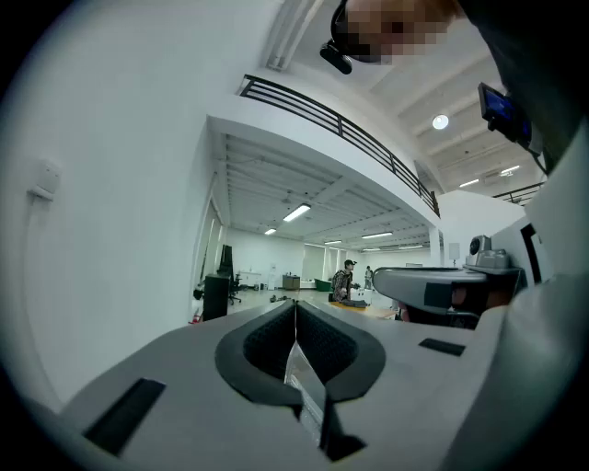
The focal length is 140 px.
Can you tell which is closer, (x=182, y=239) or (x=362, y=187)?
(x=182, y=239)

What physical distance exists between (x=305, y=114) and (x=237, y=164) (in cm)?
130.8

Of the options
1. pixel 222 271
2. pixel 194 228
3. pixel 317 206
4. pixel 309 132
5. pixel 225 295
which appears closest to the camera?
pixel 309 132

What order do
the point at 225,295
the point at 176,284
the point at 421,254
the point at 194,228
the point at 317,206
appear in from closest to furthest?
the point at 176,284, the point at 194,228, the point at 225,295, the point at 317,206, the point at 421,254

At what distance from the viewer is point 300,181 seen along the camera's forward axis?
244.7 centimetres

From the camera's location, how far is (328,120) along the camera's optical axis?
1.809 metres

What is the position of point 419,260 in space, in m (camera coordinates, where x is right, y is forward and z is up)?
(6.125, 5.336, -1.243)

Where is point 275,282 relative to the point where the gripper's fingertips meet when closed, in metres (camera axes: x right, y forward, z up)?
(-0.816, 6.117, -2.160)

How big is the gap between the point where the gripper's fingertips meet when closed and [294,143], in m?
1.585

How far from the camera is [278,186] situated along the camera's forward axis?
268.0 centimetres

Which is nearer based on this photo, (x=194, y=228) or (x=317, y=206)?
(x=194, y=228)

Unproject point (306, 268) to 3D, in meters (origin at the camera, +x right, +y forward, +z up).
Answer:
(0.623, 6.572, -1.589)

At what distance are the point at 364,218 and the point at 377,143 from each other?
2078 millimetres

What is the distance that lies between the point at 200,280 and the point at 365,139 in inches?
190.44

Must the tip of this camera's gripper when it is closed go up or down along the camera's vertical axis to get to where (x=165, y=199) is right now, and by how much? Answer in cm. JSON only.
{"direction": "up", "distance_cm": 31.6}

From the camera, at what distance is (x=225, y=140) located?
1545mm

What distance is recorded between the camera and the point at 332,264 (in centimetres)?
655.1

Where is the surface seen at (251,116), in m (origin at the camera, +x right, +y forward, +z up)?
(-0.416, 1.119, 1.203)

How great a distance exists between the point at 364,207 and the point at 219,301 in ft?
11.789

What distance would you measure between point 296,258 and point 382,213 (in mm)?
4429

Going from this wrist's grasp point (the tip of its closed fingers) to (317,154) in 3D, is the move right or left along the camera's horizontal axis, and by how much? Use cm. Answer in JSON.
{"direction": "right", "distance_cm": 26.2}

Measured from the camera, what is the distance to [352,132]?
1.955 metres

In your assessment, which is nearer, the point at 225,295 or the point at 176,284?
the point at 176,284

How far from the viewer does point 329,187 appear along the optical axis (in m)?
2.433

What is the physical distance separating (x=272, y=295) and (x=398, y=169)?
17.483ft

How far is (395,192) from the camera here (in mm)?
1960

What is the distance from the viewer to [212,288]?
2020 mm
